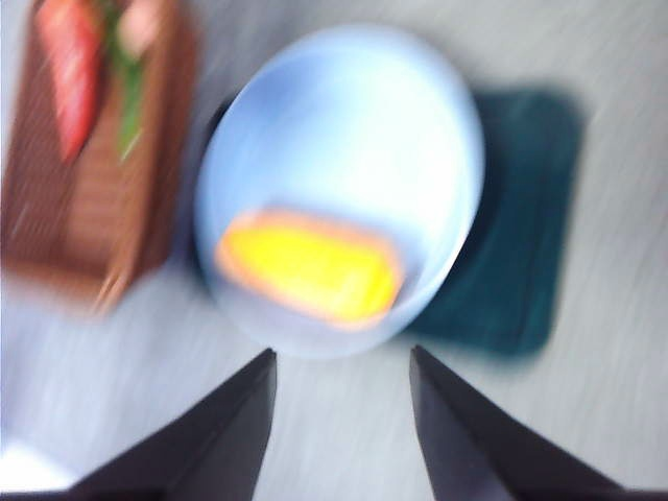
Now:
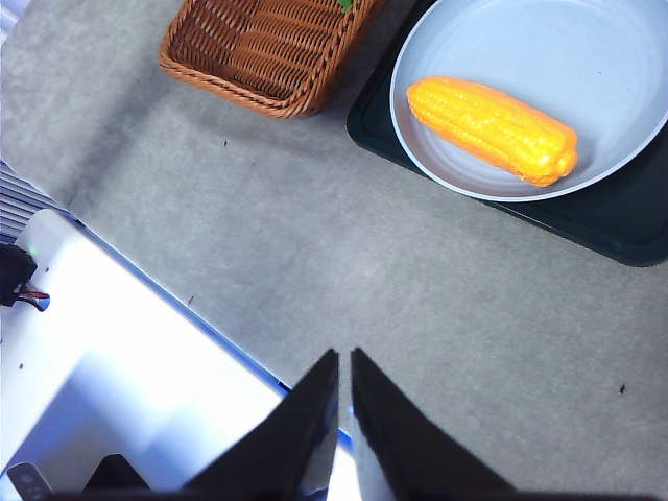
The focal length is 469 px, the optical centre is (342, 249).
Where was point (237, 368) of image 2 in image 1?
out of view
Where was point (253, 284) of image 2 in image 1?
hidden
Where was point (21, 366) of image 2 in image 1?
out of view
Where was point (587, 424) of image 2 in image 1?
out of view
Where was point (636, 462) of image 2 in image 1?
out of view
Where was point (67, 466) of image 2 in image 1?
out of view
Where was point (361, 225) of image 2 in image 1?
hidden
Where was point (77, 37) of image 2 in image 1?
out of view
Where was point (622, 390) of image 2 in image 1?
out of view
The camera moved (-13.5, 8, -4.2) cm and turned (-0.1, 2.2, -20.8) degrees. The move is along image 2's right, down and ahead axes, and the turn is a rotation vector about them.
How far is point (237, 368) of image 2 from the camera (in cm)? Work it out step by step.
Same point in image 1: out of view, so can't triangulate
Estimated depth ~ 38.7 cm
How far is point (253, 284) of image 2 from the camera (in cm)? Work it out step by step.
Same point in image 1: hidden, so can't triangulate
Estimated depth ~ 41.3 cm
